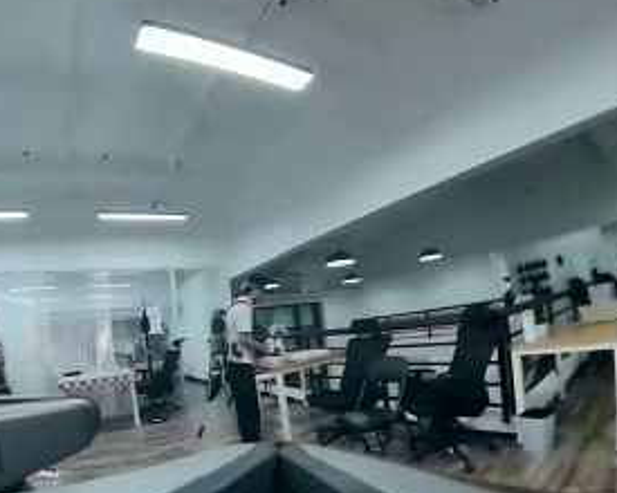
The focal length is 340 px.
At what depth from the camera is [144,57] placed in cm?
268.7

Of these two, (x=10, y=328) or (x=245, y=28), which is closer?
(x=245, y=28)

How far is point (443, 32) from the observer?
265.8 cm

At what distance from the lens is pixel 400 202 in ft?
10.292

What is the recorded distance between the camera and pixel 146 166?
4.419 m

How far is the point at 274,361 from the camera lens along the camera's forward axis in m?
3.152

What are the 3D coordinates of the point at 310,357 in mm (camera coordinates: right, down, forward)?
(32, 1092, 3216)

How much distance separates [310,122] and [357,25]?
1457 millimetres

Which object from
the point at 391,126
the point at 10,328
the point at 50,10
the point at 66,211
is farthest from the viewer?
the point at 66,211

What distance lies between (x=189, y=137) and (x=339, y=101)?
1.880m

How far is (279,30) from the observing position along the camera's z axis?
2.677m

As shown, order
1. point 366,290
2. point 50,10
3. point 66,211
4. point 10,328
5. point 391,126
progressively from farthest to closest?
point 366,290
point 66,211
point 10,328
point 391,126
point 50,10

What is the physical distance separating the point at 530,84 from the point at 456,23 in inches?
35.17

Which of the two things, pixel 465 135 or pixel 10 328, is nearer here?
pixel 465 135

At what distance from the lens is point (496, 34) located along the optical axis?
229.6 centimetres

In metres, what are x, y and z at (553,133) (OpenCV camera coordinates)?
(1.660, -0.796, 2.031)

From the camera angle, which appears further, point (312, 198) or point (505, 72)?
point (312, 198)

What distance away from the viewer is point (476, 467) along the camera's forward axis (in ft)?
5.901

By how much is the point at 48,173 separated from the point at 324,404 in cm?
426.2

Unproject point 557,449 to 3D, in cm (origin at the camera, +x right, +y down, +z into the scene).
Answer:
(170.3, 129.9, 176.3)

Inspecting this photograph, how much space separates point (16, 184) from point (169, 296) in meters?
2.811

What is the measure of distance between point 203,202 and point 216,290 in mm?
1540

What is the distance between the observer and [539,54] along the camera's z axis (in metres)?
2.057
